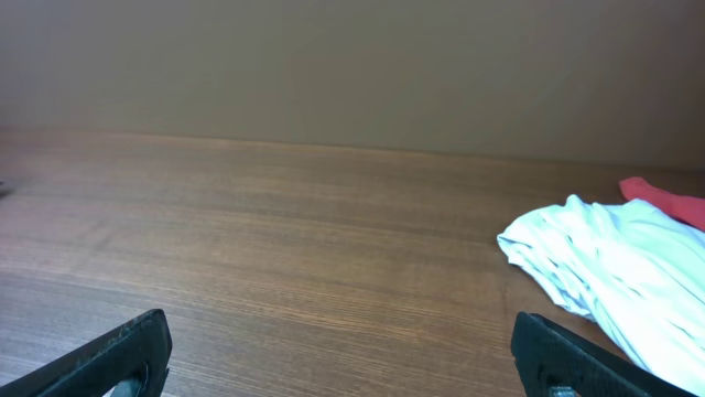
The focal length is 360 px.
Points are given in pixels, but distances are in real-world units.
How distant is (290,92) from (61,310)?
0.429 meters

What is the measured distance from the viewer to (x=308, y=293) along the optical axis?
0.340 metres

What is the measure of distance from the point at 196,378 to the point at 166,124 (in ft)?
1.821

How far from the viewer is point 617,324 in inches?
11.10

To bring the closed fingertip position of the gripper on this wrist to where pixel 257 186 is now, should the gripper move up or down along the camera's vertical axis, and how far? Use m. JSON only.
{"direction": "up", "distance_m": 0.050}

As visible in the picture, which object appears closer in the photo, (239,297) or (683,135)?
(239,297)

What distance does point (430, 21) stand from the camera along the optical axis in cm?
50.6

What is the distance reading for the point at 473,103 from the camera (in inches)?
21.92

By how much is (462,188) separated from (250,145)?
1.237 feet

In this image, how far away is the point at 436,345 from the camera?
0.289m

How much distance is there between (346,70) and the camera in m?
0.566

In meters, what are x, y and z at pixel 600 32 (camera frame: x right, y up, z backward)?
(0.338, 0.221, -0.475)

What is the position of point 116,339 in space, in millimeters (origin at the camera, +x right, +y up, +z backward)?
(-48, -29, -74)

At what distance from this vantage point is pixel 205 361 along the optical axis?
28.0cm

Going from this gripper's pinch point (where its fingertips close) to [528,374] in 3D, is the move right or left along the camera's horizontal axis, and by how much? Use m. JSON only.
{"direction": "right", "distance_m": 0.045}

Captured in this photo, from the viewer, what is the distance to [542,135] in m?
0.562

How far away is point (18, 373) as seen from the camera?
272 millimetres

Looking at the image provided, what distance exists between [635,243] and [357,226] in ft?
0.986

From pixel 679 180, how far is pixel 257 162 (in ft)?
2.105

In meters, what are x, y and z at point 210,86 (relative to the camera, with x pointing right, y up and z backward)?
(-0.243, 0.195, -0.626)

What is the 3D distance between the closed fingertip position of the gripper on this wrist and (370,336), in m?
0.219

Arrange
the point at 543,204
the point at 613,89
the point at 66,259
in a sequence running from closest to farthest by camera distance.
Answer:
the point at 66,259 → the point at 543,204 → the point at 613,89

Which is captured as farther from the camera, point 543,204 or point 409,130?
point 409,130

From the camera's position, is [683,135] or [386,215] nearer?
[386,215]

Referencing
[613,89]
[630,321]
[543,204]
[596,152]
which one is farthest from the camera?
[596,152]

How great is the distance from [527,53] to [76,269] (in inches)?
24.52

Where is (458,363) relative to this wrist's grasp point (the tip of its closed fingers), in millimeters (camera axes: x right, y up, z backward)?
(85, -94, -181)
